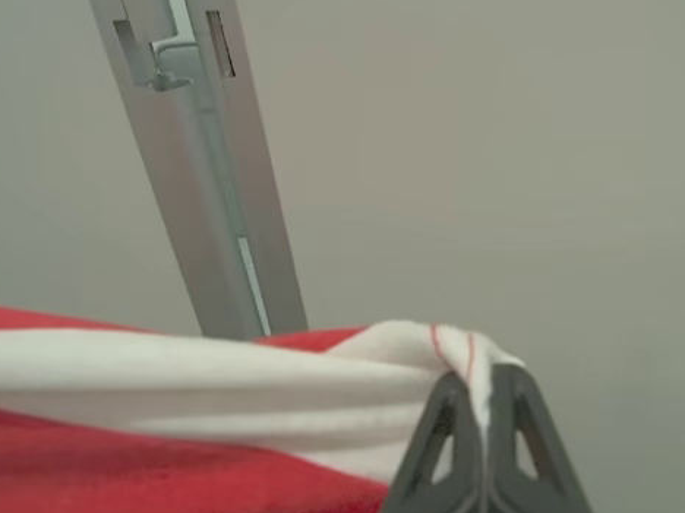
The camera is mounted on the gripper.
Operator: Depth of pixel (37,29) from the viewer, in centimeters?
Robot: 43.6 centimeters
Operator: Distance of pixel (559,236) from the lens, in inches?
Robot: 16.5 inches
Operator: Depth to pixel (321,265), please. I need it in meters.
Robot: 0.474 meters
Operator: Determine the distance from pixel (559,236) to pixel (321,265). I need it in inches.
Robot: 6.0 inches
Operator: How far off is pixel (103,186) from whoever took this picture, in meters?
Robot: 0.474 meters
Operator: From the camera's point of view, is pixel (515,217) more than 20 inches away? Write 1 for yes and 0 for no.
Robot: 0
